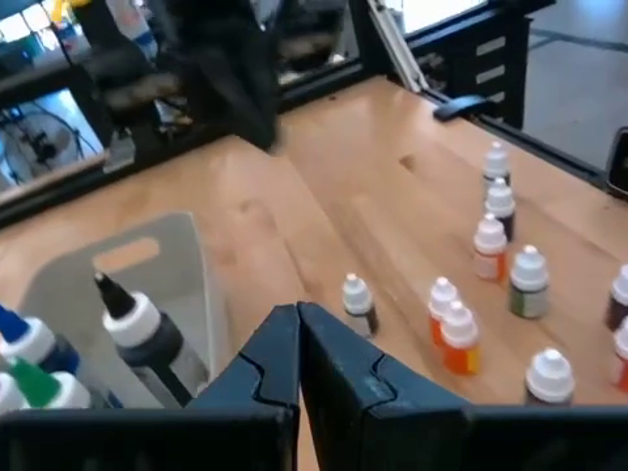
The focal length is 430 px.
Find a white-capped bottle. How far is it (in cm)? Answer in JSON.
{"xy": [530, 275], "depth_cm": 23.8}
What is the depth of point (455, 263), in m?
0.31
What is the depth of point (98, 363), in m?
0.35
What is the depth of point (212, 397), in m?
0.06
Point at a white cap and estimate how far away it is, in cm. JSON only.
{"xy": [551, 381], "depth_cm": 18.9}
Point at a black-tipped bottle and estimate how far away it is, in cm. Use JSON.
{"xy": [158, 353], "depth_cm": 21.2}
